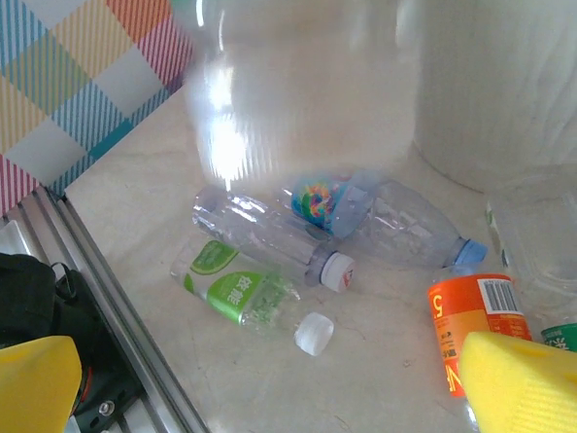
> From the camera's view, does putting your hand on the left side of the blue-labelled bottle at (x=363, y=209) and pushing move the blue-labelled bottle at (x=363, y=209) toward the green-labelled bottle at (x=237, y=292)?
no
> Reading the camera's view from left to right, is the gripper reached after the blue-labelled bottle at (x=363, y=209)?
no
